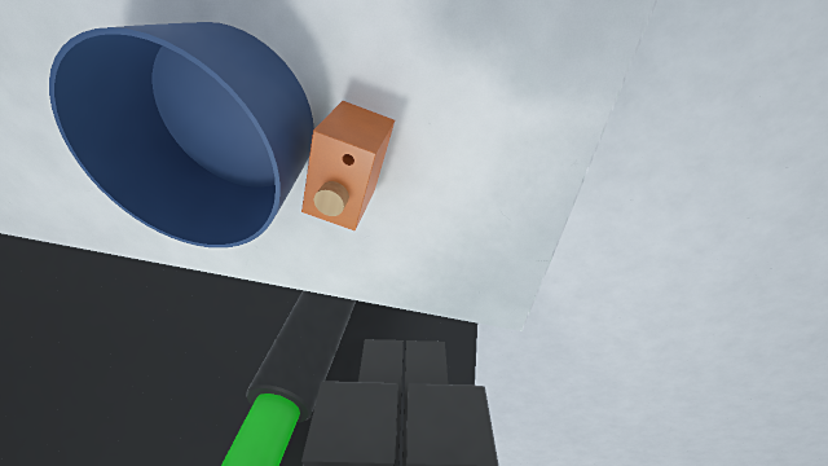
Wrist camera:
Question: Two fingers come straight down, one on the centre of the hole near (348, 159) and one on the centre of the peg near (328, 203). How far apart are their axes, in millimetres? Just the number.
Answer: 27

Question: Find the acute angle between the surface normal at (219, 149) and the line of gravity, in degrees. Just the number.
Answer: 0

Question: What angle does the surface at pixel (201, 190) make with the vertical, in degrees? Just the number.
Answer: 6

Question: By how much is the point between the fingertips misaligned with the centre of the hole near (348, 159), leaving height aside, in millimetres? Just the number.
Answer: 57

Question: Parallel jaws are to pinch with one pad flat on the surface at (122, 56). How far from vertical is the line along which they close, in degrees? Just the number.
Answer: 84

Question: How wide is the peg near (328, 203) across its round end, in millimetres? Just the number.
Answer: 19

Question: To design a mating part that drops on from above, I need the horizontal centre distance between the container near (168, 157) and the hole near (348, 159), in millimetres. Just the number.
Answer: 101

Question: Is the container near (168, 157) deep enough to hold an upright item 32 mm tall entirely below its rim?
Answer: Yes.

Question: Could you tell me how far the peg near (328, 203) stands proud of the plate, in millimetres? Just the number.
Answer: 11

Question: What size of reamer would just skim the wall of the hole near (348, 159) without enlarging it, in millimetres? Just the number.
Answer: 7

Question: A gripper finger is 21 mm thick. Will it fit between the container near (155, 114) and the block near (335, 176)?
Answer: No.

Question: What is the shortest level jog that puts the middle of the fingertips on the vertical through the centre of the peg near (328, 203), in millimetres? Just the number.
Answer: 66

